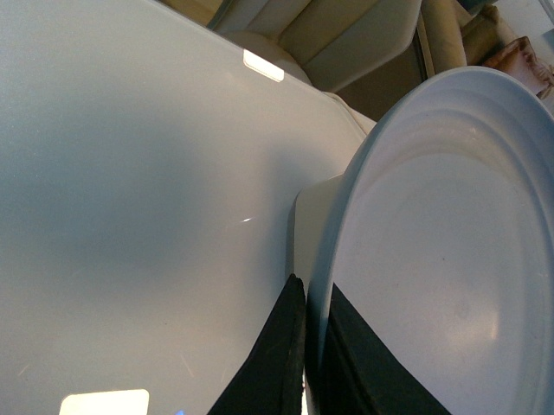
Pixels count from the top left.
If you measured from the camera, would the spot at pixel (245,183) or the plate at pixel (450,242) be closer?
plate at pixel (450,242)
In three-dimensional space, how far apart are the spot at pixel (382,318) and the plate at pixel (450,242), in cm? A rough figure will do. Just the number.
5
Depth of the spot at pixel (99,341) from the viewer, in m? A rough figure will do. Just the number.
0.32
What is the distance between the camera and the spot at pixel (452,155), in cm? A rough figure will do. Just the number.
15
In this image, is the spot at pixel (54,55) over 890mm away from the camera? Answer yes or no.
No
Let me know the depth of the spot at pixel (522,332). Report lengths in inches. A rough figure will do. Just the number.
7
